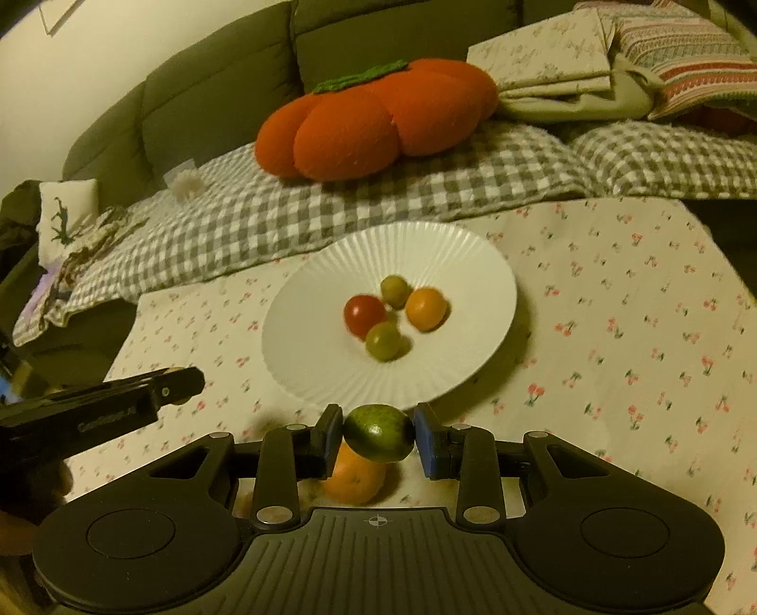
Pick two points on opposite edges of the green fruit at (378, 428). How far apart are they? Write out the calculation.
Actual size ≈ 2.2 cm
Edge pixels: (378, 404), (378, 462)
Apparent size = 462 − 404 = 58 px
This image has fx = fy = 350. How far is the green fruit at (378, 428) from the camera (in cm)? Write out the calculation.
Distance from the camera = focal length × actual size / apparent size = 350 × 2.2 / 58 = 13.3 cm
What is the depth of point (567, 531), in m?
0.048
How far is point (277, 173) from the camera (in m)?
0.435
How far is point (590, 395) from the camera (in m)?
0.211
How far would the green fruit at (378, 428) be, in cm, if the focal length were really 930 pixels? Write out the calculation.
Distance from the camera = focal length × actual size / apparent size = 930 × 2.2 / 58 = 35.3 cm
